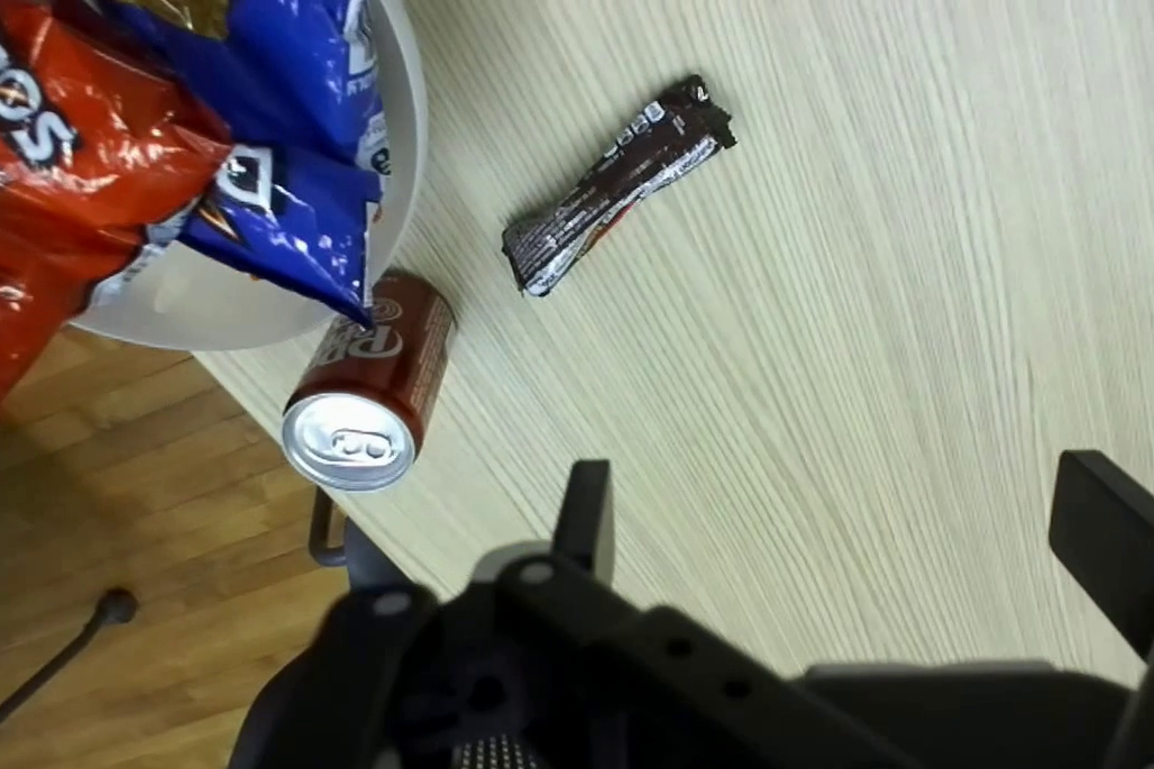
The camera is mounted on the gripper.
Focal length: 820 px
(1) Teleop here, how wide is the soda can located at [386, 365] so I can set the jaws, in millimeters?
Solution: About 56 millimeters
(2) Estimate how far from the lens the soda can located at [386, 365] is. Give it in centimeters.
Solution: About 35.4 centimeters
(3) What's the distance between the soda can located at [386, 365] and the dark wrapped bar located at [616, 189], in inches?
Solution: About 5.1 inches
